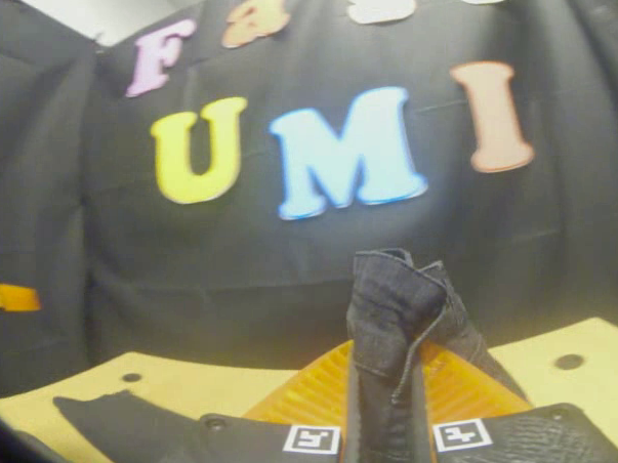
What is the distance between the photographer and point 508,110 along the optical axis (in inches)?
25.85

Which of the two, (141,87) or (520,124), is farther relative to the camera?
(141,87)

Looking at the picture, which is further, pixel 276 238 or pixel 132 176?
pixel 132 176

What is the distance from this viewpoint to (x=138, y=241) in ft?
3.37

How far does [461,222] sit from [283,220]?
0.43 metres

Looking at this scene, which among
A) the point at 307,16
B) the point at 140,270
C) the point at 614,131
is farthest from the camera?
the point at 140,270

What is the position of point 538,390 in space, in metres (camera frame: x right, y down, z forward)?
(0.320, 0.279, 0.359)

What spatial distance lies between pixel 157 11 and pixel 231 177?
2373 mm

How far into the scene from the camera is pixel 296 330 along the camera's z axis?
2.790ft

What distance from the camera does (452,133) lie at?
701mm

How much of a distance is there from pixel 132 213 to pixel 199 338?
0.51 meters

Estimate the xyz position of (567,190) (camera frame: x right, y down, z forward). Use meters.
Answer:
(0.603, -0.106, 0.622)

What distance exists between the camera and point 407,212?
74.2cm

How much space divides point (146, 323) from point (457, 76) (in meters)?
1.27

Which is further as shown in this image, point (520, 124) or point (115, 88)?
point (115, 88)

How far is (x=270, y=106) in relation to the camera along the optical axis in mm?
870

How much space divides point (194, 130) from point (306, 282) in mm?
612

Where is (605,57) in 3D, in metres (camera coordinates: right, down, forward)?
(0.728, -0.504, 0.496)

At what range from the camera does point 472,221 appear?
70.1cm

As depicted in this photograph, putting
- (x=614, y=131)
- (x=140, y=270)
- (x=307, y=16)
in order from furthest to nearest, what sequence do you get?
(x=140, y=270)
(x=307, y=16)
(x=614, y=131)

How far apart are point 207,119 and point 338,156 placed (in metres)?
0.45

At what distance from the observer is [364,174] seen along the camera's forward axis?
772 millimetres

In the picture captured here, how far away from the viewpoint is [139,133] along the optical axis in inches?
40.99
